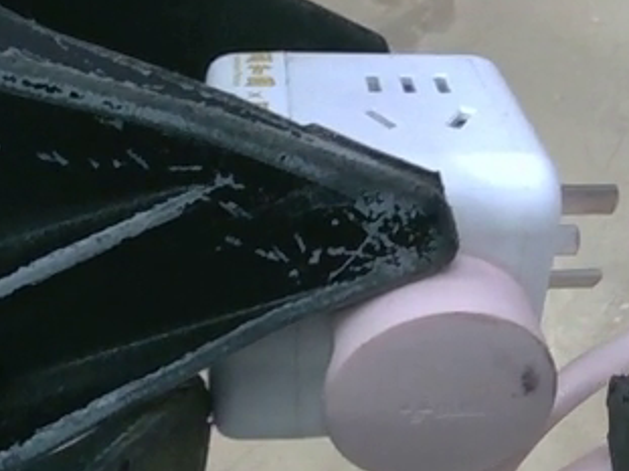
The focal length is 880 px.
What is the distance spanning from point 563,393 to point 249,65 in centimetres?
8.1

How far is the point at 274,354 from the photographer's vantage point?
5.41 inches

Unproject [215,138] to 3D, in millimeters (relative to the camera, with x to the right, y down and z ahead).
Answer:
(-12, -12, 111)

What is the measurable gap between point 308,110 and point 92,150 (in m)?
0.044

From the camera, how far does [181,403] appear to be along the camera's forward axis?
0.131 metres

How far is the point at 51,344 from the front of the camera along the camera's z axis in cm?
12.5

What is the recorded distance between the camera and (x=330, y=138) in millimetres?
120

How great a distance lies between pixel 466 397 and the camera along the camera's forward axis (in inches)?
5.11

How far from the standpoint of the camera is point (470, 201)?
13.1 centimetres

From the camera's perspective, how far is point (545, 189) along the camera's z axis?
0.429 feet

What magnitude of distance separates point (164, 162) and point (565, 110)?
0.248 metres

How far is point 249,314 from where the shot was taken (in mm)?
126

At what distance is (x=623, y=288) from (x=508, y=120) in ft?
0.562

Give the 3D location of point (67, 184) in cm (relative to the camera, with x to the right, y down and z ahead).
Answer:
(-3.0, -0.6, 11.4)

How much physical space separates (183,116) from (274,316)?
3.2 centimetres

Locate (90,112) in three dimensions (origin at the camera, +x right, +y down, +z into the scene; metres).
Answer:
(-0.026, -0.014, 0.106)

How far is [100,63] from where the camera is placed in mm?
107
